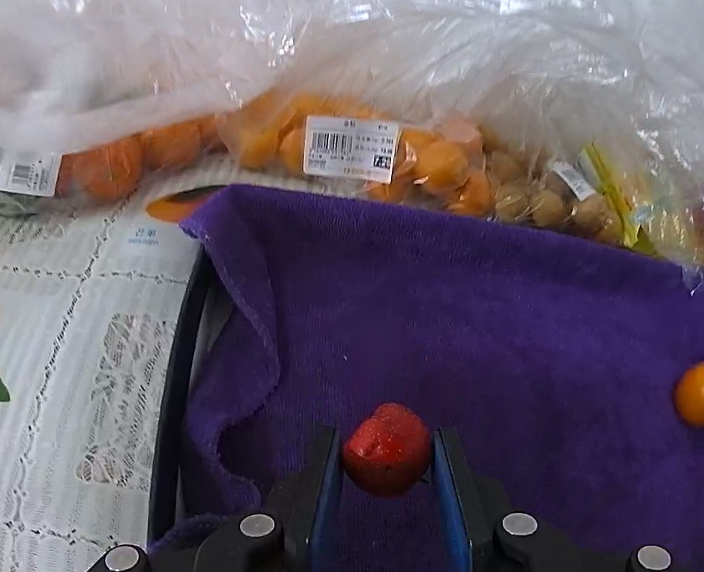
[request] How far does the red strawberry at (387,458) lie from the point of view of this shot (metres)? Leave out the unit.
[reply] 0.10
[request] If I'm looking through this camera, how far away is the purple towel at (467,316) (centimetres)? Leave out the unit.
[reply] 21
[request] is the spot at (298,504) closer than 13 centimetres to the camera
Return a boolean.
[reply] True
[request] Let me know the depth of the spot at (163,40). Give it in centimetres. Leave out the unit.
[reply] 14
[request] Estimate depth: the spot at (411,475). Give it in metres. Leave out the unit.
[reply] 0.10
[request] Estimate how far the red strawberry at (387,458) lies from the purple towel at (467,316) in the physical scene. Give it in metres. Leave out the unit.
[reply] 0.12
